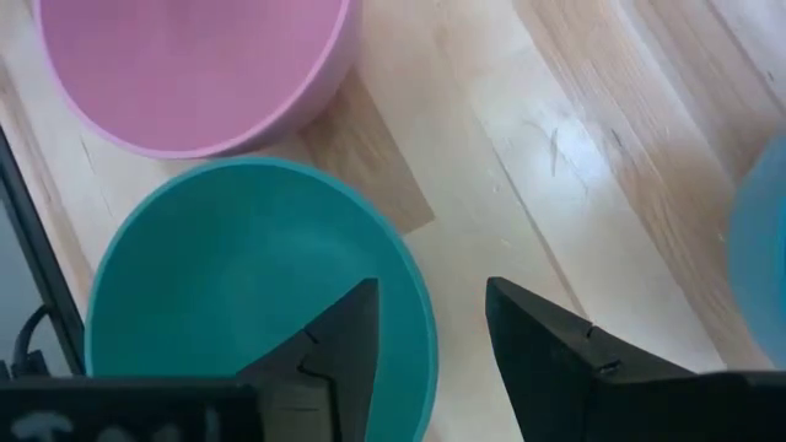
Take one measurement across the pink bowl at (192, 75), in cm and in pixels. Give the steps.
Real span ≈ 12.6 cm
Opposite edges: (58, 79), (342, 79)
Span in the image = 342 - 58 = 284 px
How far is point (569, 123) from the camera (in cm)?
20.0
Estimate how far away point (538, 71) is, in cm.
20.3
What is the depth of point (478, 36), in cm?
21.0
